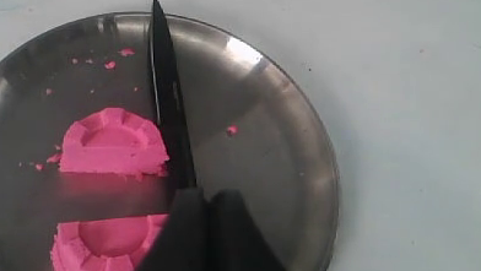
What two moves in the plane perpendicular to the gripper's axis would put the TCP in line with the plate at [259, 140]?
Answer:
Right by 4.1 centimeters; down by 13.2 centimeters.
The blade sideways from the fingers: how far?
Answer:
Left by 2.6 centimeters.
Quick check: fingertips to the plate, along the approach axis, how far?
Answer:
Approximately 30.1 centimeters.
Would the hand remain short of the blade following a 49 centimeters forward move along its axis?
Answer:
No.
